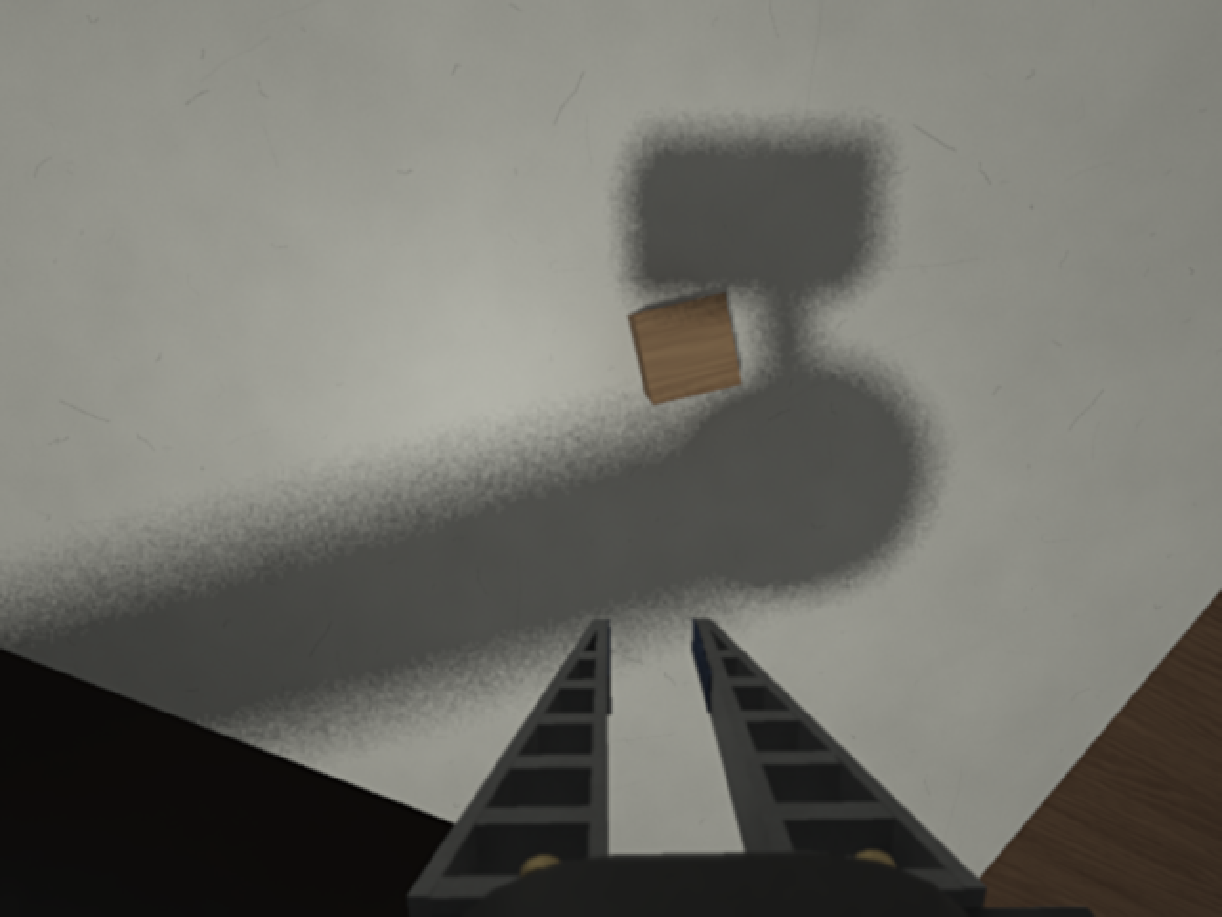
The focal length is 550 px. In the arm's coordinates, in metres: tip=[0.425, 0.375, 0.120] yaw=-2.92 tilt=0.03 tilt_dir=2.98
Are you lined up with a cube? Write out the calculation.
Cube: at (686, 348)
Going straight down, the gripper lands at: (630, 528)
Offset right in the image ~ 0.014 m
Offset up in the image ~ 0.065 m
Image right, in the arm's axes = (cos(yaw), sin(yaw)) = (cos(-2.92), sin(-2.92)) = (-0.976, -0.220)
Image up, in the arm's axes = (-sin(yaw), cos(yaw)) = (0.220, -0.976)
Move = offset right * image right + offset up * image up = 0.014 * (-0.976, -0.220) + 0.065 * (0.220, -0.976) = (0.001, -0.067) m
Target = tip + move = (0.425, 0.375) + (0.001, -0.067) = (0.426, 0.308) m
Length of the move = sqrt(0.001**2 + (-0.067)**2) = 0.067 m
Lined up (within 0.02 m)? 0.067 >= 0.02, so no
